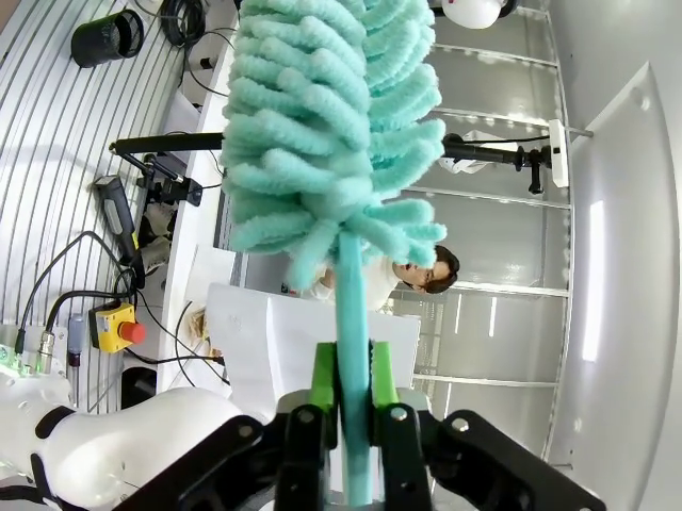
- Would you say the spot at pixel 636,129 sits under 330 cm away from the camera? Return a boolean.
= true
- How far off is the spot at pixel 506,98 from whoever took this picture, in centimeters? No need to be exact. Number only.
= 274
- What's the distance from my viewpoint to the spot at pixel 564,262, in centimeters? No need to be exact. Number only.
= 256
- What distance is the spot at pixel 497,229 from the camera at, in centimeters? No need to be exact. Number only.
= 264
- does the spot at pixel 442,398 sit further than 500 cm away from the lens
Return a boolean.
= false
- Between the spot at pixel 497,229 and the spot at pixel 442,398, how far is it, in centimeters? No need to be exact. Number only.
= 128
